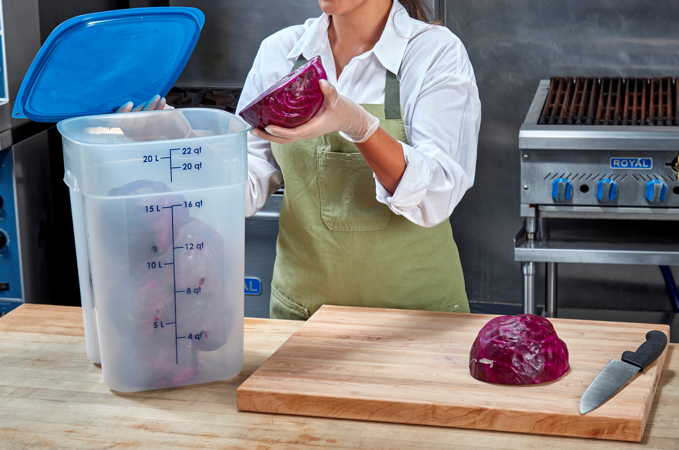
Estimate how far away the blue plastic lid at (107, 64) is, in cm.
252.2
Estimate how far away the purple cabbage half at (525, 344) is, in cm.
241.0
